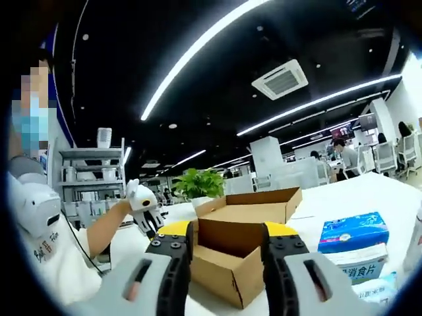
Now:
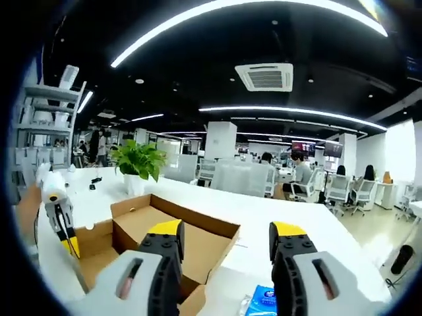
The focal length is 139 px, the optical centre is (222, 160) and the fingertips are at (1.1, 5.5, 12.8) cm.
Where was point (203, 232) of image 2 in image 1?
[273, 203]
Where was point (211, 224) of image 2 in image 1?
[277, 196]
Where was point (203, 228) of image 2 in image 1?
[273, 202]
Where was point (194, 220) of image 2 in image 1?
[265, 198]
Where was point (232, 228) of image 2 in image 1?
[292, 191]
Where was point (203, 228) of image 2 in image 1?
[272, 202]
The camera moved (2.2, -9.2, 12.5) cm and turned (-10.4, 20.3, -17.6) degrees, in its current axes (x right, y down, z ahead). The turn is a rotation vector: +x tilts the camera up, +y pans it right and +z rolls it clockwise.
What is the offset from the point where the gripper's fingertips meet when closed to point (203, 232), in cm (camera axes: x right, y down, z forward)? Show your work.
In image 1: (273, 203)
Lens distortion: small
Corrected for the turn = (273, 203) rotated by (10.4, -20.3, 17.6) degrees = (211, 180)
Shift in y = 180 - 232 = -52 px
Pixels from centre = 180 - 160 = 20 px
Depth = (focal length * move down - pixels from centre * move ahead) / shift = (139 * (-9.2) - 20 * 12.5) / (-52) = (-1278.8 - 250) / (-52) = -1528.8 / (-52) = 29.4 cm
Right of the camera ≈ -4.5 cm
Down from the camera ≈ 17.1 cm
From the fingertips = (right, down, depth) - fingertips = (-4.5, 17.1, 29.4) - (1.1, 5.5, 12.8) = (-5.6, 11.6, 16.6) cm
Would the fingertips close on that exact spot? no
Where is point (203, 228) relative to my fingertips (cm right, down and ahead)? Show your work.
In image 1: (273, 202)
Lens distortion: small
Corrected for the turn = (273, 202) rotated by (10.4, -20.3, 17.6) degrees = (211, 179)
Shift in y = 179 - 228 = -49 px
Pixels from centre = 179 - 160 = 19 px
Depth = (focal length * move down - pixels from centre * move ahead) / shift = (139 * (-9.2) - 19 * 12.5) / (-49) = (-1278.8 - 237.5) / (-49) = -1516.3 / (-49) = 30.9 cm
Right of the camera ≈ -4.7 cm
Down from the camera ≈ 16.7 cm
From the fingertips = (right, down, depth) - fingertips = (-4.7, 16.7, 30.9) - (1.1, 5.5, 12.8) = (-5.8, 11.2, 18.1) cm
Would the fingertips close on that exact spot? no
